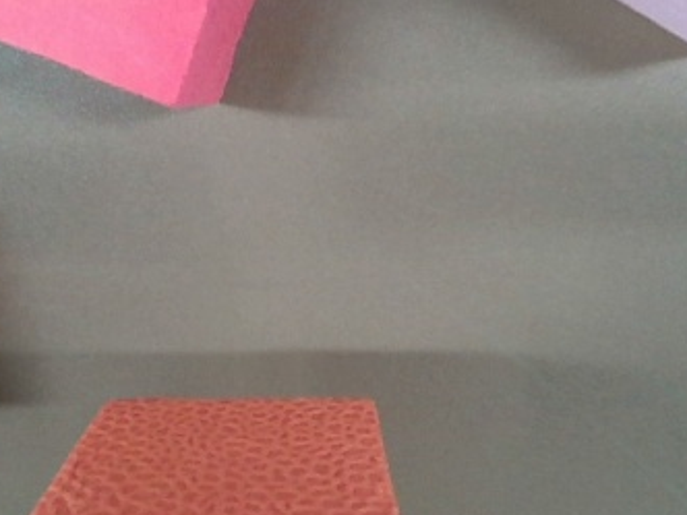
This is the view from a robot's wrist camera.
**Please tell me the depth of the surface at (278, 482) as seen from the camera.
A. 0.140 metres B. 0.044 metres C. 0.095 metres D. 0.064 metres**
A. 0.140 metres

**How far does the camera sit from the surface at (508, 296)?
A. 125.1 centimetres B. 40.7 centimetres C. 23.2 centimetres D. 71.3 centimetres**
C. 23.2 centimetres

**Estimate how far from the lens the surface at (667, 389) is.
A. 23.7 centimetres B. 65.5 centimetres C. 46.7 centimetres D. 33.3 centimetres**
A. 23.7 centimetres

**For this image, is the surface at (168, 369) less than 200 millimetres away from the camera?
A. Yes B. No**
B. No

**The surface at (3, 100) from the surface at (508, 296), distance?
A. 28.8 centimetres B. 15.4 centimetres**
B. 15.4 centimetres

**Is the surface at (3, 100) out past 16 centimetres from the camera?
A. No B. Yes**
B. Yes

